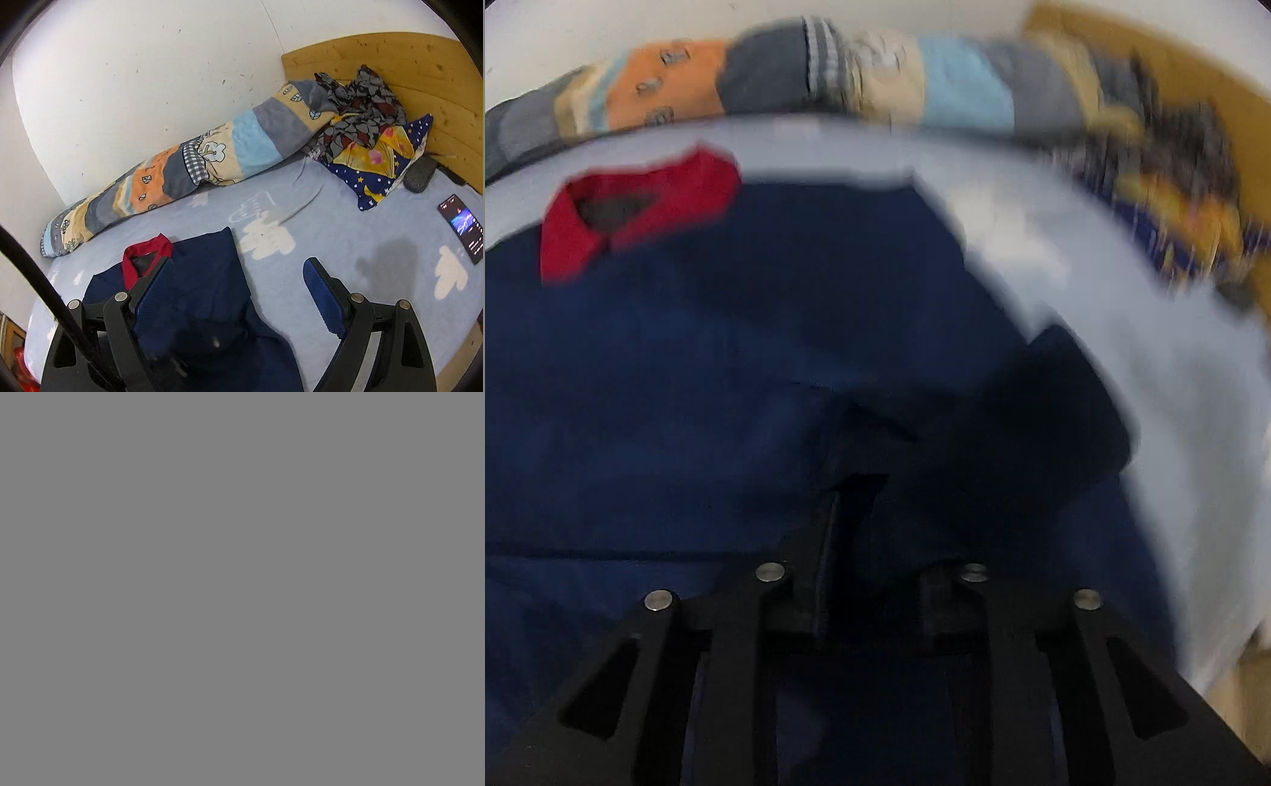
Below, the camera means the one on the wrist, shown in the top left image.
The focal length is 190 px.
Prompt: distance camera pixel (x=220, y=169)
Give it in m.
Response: About 0.605 metres.

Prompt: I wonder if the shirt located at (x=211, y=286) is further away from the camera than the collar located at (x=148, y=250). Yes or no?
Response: No.

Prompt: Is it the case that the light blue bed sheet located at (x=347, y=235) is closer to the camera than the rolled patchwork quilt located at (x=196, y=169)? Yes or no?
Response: Yes.

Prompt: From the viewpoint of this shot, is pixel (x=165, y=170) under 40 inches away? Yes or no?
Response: Yes.

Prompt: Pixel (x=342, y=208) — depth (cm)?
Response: About 37.8 centimetres.

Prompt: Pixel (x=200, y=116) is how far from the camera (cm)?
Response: About 103.1 centimetres.

